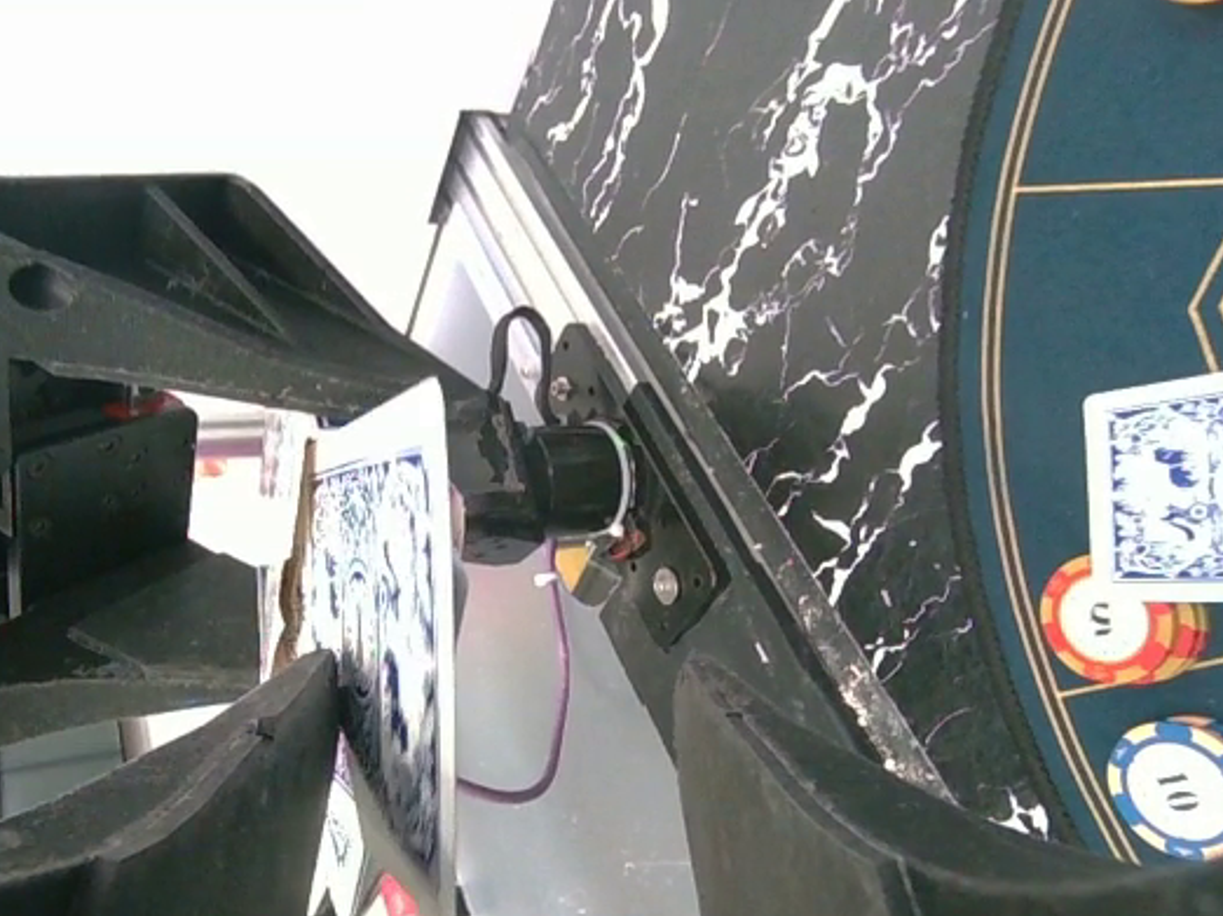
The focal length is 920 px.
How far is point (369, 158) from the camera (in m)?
0.667
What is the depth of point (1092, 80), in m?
0.277
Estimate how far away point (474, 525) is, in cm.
44.5
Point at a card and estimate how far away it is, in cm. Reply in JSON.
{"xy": [1172, 446], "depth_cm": 26.4}
